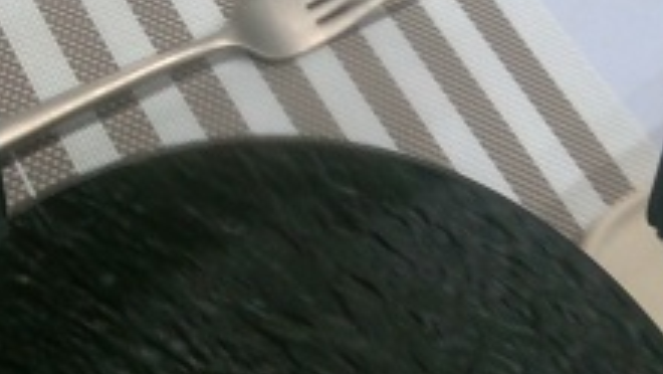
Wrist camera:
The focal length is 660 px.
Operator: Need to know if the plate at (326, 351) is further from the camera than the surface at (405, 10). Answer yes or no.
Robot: no
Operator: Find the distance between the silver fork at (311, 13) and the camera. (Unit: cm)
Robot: 19.0 cm
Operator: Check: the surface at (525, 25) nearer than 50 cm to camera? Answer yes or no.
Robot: yes
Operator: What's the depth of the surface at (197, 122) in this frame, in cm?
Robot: 17.3 cm
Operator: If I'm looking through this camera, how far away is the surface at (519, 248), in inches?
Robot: 6.4 in
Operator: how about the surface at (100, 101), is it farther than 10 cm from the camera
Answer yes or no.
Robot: yes
